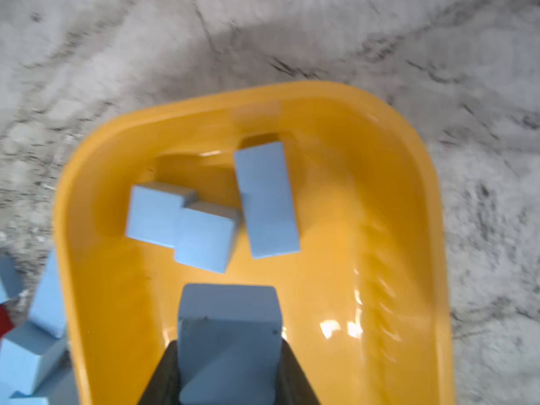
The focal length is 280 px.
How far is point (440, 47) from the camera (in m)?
0.158
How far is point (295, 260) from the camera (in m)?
0.179
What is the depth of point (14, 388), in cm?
20.9
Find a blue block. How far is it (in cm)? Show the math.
Position in the image: (262, 173)
Edges: (242, 205), (292, 196)
Apparent span = √((292 − 242)² + (205 − 196)²) = 51 px
Actual span ≈ 2.9 cm
Depth = focal length × actual span / apparent span = 280 × 2.9 / 51 = 15.9 cm
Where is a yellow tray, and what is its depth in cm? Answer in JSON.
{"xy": [361, 287], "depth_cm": 17.2}
